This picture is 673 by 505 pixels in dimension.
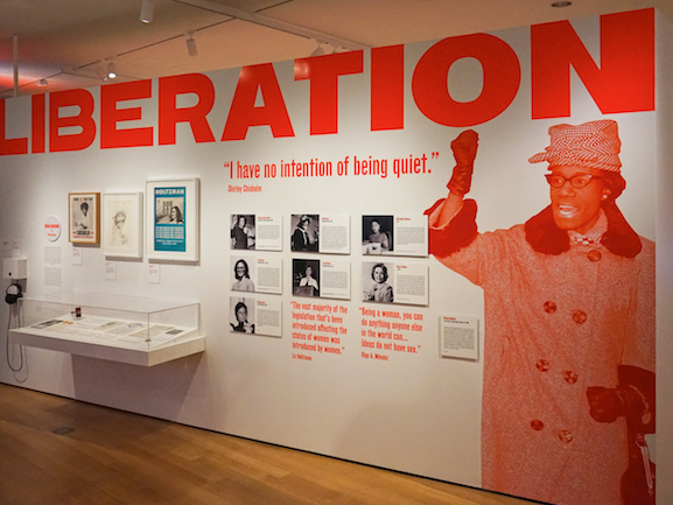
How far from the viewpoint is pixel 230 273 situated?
502 centimetres

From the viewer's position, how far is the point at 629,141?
3.61m

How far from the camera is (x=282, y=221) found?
4754mm

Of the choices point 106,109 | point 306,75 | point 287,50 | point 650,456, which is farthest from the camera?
point 287,50

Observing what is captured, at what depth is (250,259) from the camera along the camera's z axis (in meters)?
4.92

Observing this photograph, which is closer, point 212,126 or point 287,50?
point 212,126

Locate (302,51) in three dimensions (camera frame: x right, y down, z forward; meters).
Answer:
(-0.40, -2.36, 7.47)

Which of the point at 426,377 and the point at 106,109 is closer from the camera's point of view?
the point at 426,377

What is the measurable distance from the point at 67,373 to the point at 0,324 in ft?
3.70

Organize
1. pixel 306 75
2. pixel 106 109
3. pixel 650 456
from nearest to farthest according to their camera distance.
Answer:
1. pixel 650 456
2. pixel 306 75
3. pixel 106 109

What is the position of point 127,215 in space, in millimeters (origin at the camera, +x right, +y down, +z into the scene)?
(-1833, -328, 5537)

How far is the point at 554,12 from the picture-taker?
5899 millimetres

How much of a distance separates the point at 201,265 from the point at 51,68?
16.1 ft

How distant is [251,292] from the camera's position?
194 inches

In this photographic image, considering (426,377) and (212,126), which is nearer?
(426,377)

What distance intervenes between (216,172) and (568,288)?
281 cm

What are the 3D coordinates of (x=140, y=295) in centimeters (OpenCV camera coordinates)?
(-171, 38, 551)

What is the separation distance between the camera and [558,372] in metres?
3.82

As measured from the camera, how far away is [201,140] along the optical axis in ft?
16.9

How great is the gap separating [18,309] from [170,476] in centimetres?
309

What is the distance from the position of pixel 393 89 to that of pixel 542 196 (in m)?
1.23

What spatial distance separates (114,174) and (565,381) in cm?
409

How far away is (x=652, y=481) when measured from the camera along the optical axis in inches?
142
